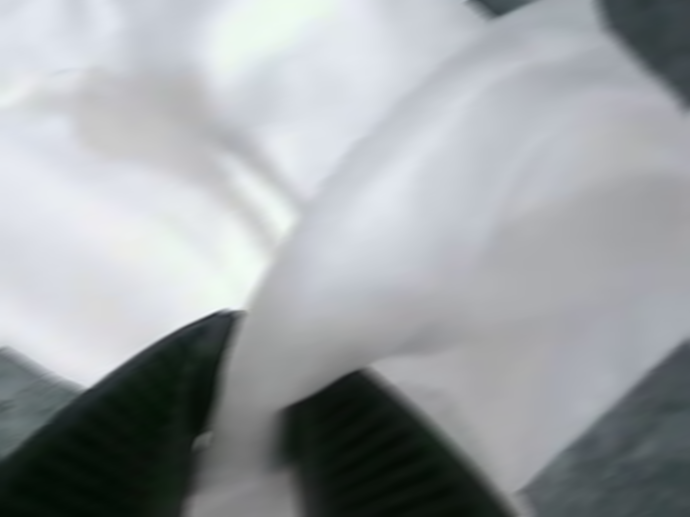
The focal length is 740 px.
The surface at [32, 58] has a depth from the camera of 6.0 in.
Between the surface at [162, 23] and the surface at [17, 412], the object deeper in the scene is the surface at [17, 412].
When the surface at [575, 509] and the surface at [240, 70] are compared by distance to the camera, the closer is the surface at [240, 70].
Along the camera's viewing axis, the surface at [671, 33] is 6.7 in out.
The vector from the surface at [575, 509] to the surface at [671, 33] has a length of 5.3 in.
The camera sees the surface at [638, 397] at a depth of 8.2 in.
